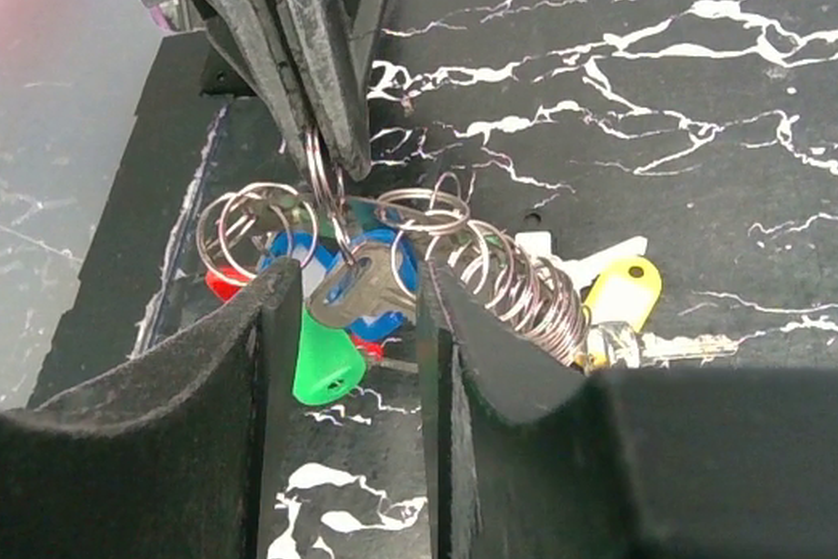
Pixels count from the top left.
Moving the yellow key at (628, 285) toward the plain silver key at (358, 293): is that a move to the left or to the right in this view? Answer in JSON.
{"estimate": "left"}
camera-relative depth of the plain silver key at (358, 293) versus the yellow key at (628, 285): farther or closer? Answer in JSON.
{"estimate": "closer"}
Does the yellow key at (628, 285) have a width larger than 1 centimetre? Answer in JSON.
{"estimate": true}
